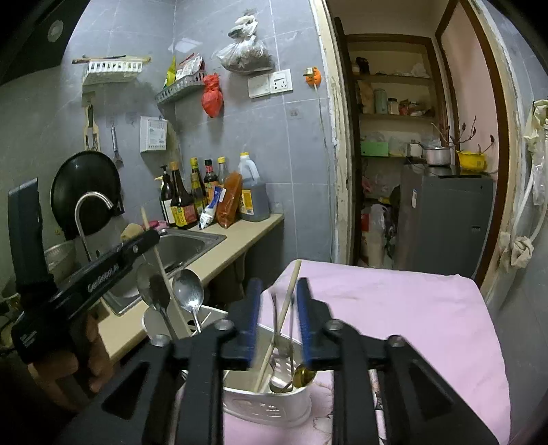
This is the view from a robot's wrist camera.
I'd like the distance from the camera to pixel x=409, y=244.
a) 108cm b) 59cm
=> a) 108cm
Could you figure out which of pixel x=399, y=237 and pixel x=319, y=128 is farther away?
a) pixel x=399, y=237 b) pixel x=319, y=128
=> a) pixel x=399, y=237
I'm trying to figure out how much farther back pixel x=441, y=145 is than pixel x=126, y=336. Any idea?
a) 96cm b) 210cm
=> a) 96cm
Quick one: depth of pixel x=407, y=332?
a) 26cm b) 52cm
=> a) 26cm
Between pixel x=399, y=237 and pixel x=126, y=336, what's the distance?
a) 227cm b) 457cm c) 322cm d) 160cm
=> d) 160cm
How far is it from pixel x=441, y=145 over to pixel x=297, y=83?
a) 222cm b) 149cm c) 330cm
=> b) 149cm
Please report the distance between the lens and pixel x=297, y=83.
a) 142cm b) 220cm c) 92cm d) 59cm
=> d) 59cm
